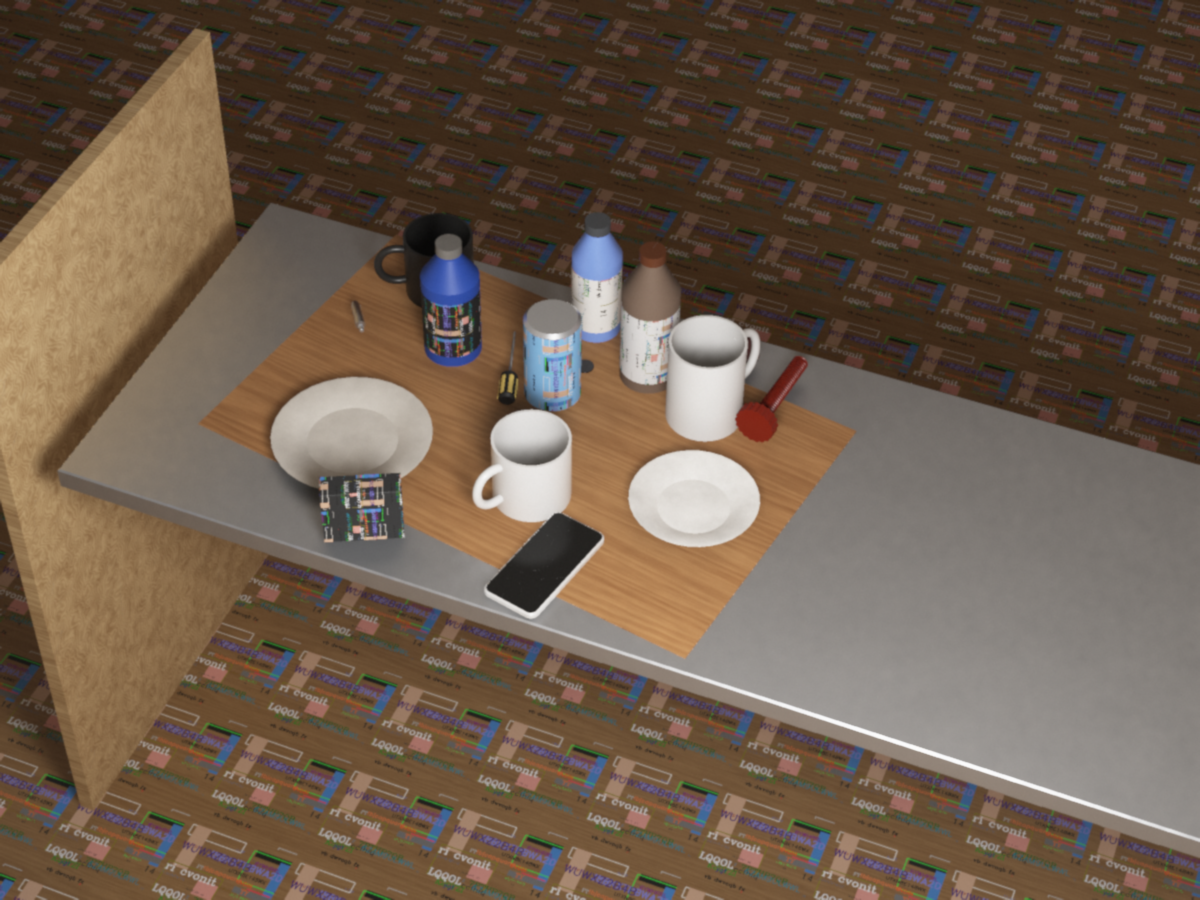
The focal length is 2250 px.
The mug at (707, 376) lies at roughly 2.50 meters from the camera.
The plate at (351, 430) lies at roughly 2.57 meters from the camera.
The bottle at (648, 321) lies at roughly 2.54 meters from the camera.
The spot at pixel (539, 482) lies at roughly 2.44 meters from the camera.
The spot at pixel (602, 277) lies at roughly 2.61 meters from the camera.
